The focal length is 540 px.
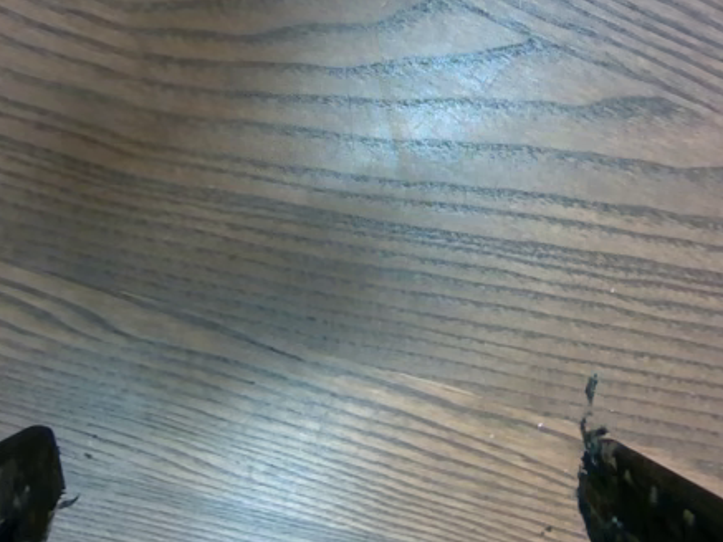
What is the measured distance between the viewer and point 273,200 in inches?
6.82

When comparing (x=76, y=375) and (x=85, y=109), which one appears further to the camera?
(x=76, y=375)

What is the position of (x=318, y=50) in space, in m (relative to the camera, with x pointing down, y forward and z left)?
(-0.067, 0.162, 0.013)

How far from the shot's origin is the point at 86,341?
17.8 centimetres

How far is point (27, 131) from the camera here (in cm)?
15.6

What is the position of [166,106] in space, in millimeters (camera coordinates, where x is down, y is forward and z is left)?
(-50, 160, 60)

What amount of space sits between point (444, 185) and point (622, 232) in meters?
0.067

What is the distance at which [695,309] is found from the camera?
20.7 centimetres

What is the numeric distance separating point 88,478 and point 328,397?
0.096 meters

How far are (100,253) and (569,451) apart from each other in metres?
0.192

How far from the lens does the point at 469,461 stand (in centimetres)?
21.4

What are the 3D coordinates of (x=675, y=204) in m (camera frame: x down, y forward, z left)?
(-0.023, 0.193, -0.109)

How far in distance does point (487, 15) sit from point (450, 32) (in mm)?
12

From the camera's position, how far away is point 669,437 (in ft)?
0.734

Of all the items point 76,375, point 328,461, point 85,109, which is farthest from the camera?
point 328,461

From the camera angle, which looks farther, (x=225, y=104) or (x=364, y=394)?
(x=364, y=394)

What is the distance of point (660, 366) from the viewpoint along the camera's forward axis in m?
0.213

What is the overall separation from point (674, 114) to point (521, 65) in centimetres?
5.6

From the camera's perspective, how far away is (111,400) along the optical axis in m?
0.186

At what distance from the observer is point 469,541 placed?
0.227 metres

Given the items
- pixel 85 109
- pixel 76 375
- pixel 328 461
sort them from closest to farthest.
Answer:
pixel 85 109, pixel 76 375, pixel 328 461

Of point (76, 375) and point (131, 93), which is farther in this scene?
point (76, 375)

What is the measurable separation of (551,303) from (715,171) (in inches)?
2.78
